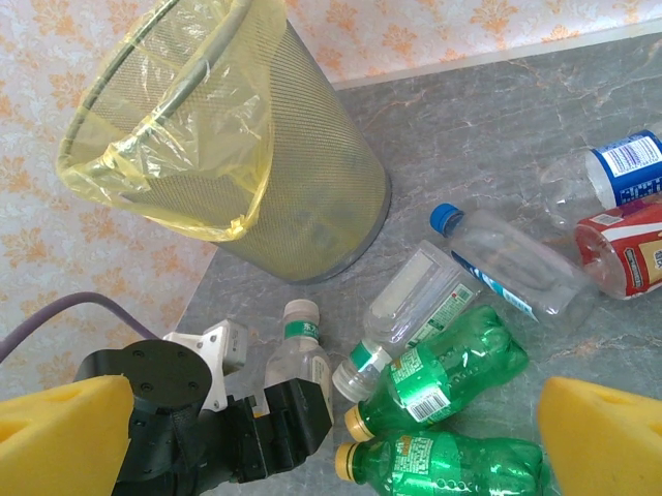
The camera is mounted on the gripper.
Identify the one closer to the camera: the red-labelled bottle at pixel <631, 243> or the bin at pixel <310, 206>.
the red-labelled bottle
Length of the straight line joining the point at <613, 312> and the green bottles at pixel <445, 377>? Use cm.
roughly 14.5 cm
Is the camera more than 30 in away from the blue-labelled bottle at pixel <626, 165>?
no
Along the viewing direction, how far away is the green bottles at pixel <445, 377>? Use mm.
roughly 311 mm
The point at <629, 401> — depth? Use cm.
roughly 7.7 cm
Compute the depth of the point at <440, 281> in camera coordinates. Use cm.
roughly 34.5 cm
